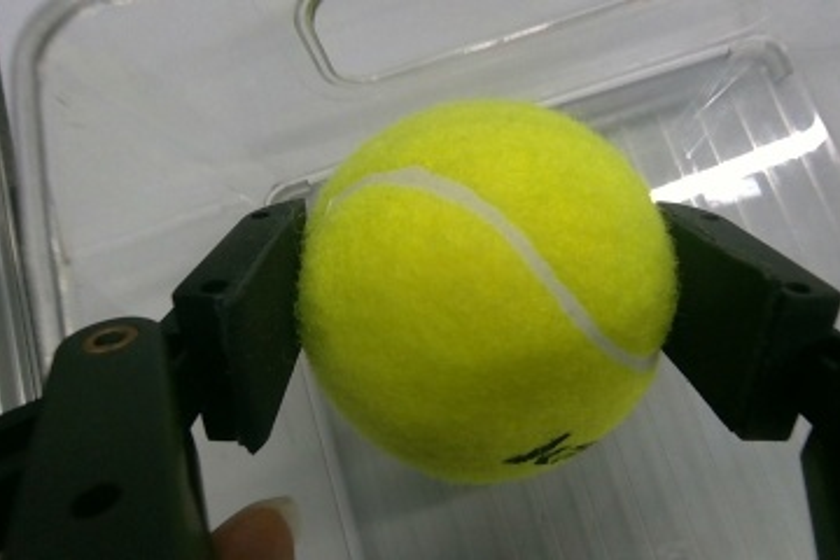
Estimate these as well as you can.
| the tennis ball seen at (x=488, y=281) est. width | 2.6 inches |
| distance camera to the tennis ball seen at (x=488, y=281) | 3.0 inches |
